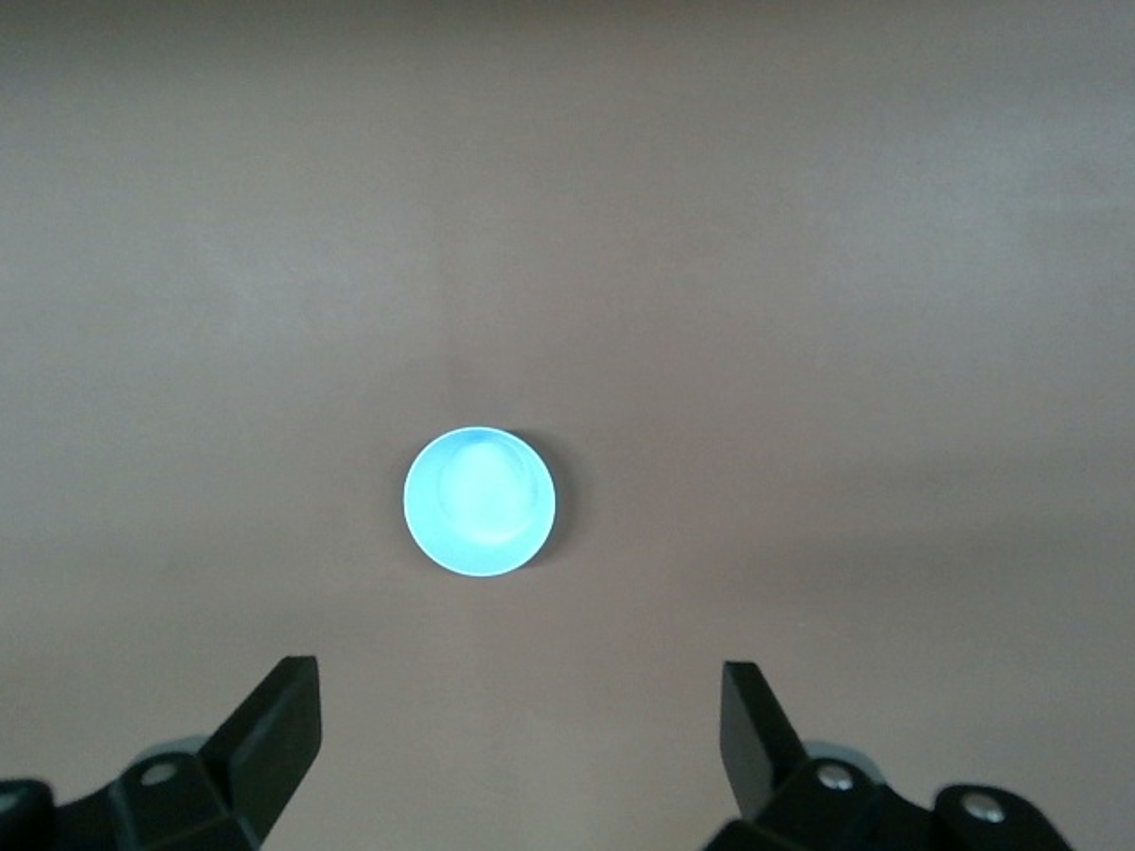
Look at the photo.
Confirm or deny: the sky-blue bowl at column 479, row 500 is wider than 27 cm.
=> No
